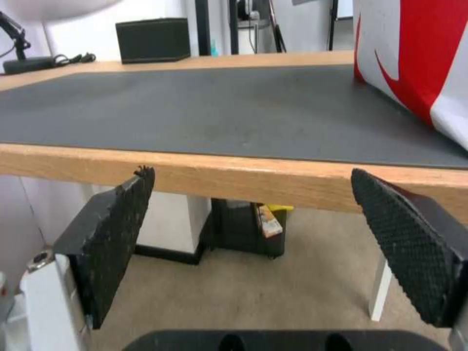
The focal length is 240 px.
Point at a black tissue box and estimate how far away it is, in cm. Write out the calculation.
Location: (151, 40)
Edges: (118, 44), (188, 37)
Apparent span = √((188 - 118)² + (44 - 37)²) = 70 px
Real span ≈ 22.4 cm
Distance from the camera = focal length × real span / apparent span = 240 × 22.4 / 70 = 76.8 cm
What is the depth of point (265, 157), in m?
0.24
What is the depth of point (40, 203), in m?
1.20
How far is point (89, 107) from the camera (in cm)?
41.2
